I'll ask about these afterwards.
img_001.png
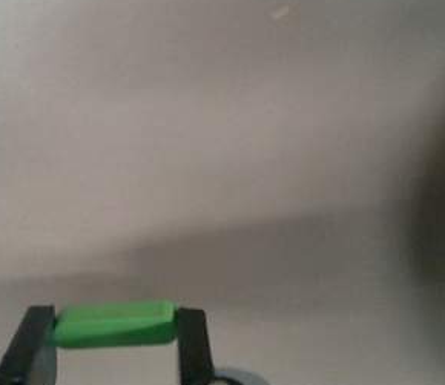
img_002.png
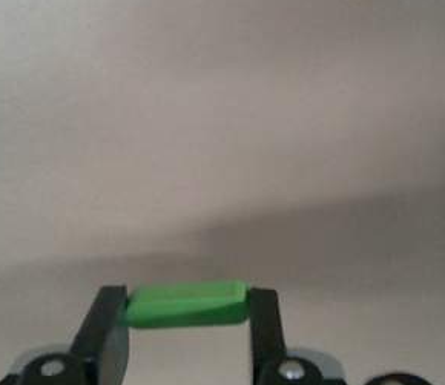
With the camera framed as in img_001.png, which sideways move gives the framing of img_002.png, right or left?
Left.
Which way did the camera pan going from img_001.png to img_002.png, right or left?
Left.
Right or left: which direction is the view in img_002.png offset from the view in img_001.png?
Left.
